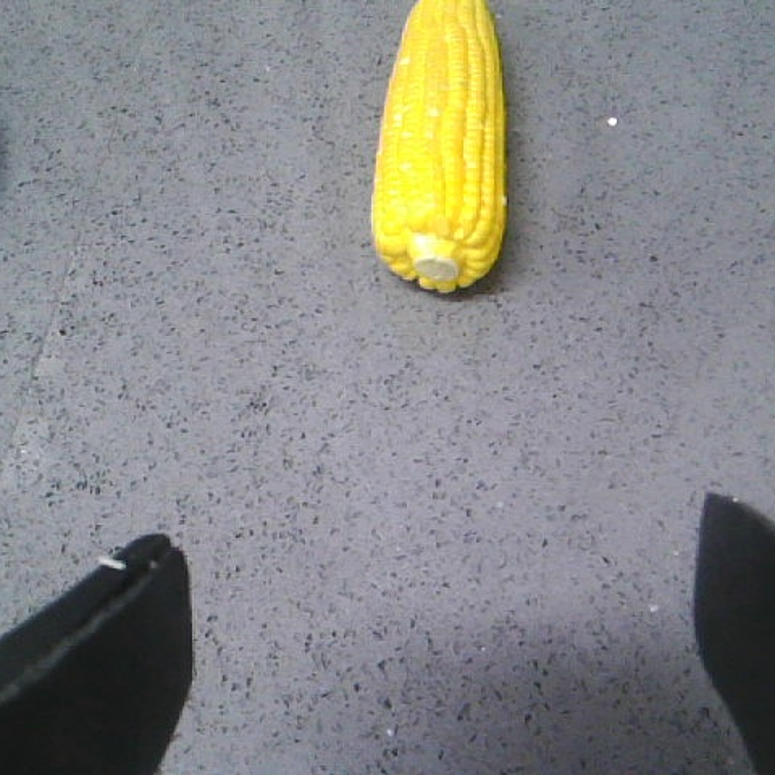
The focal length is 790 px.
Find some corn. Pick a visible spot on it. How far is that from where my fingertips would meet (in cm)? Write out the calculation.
Where the fingertips would meet: at (452, 586), depth ≈ 11.7 cm
Corn: at (439, 192), depth ≈ 28.5 cm
Ahead = object depth - fingertip depth = 28.5 - 11.7 = 16.8 cm
Right of the fingertips ≈ 0.0 cm
Down from the fingertips ≈ -9.5 cm
Straight-line distance = √(ahead² + right² + down²) = √(16.8² + 0.0² + (-9.5)²) = 19.3 cm
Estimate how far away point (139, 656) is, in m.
0.099
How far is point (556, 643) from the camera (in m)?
0.247
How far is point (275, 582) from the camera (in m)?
0.255
